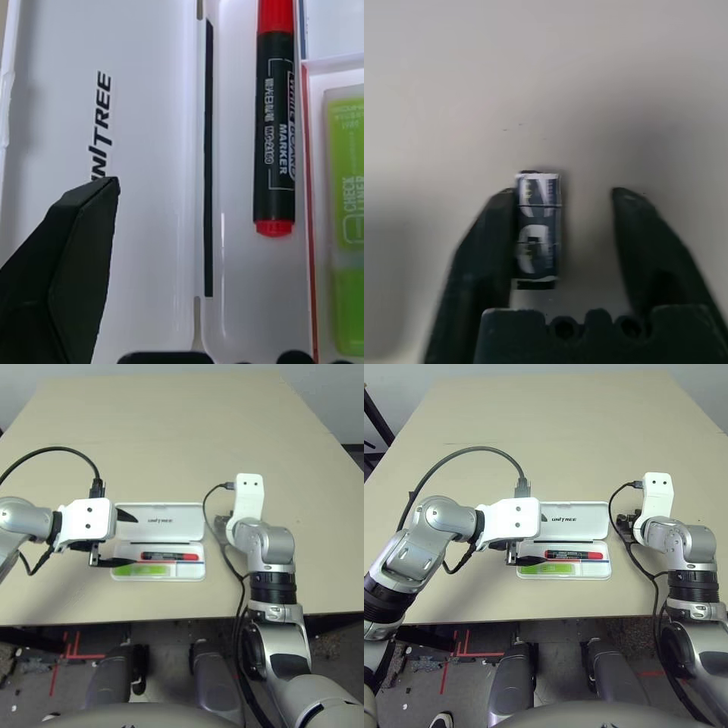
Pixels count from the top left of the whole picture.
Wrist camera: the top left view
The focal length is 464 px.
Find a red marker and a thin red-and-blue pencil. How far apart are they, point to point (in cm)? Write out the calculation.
Red marker: at (275, 142), depth ~ 20.2 cm
Thin red-and-blue pencil: at (310, 242), depth ~ 19.5 cm
Gap across the image ~ 4.5 cm
Depth gap = 20.2 - 19.5 = 0.7 cm
Straight-line distance = sqrt(gap across the image**2 + depth gap**2) = sqrt(4.5**2 + 0.7**2) = 4.6 cm
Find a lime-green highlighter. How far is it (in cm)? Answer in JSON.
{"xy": [358, 231], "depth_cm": 18.4}
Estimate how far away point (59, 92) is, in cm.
18.3
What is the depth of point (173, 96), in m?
0.220
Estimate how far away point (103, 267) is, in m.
0.108
